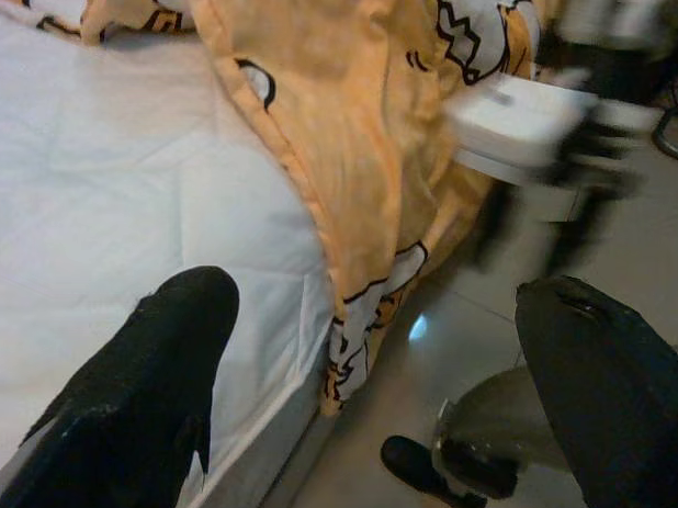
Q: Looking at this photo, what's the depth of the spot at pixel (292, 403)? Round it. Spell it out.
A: Thirty-six centimetres
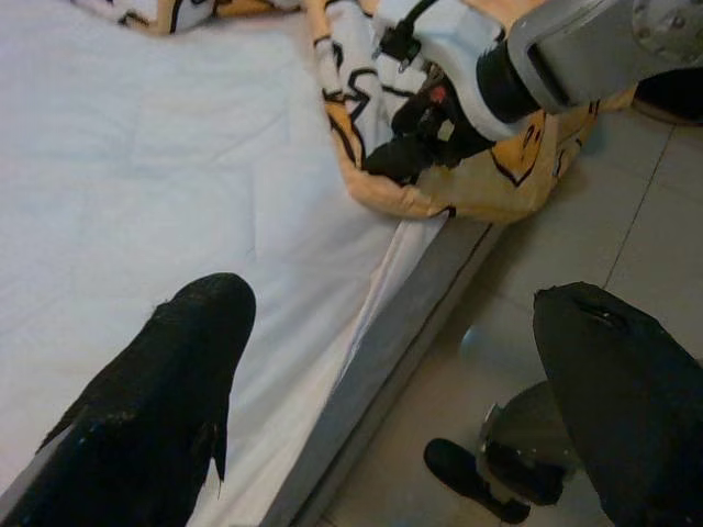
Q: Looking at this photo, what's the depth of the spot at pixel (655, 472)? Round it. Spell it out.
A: Six centimetres
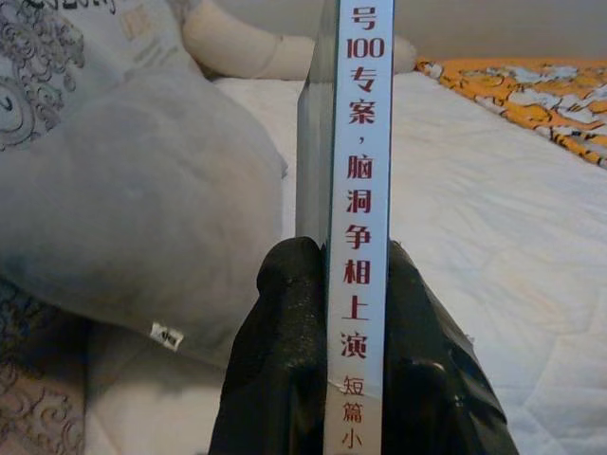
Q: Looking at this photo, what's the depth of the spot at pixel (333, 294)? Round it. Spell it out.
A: Seven centimetres
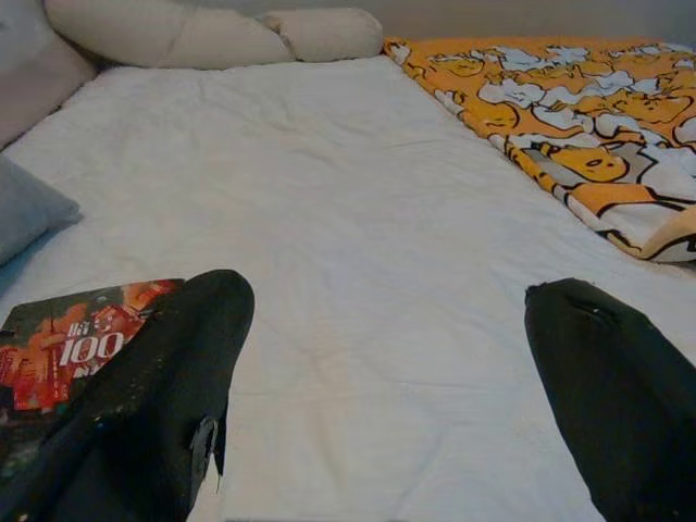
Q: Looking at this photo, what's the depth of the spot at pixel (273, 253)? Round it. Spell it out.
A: Forty-four centimetres
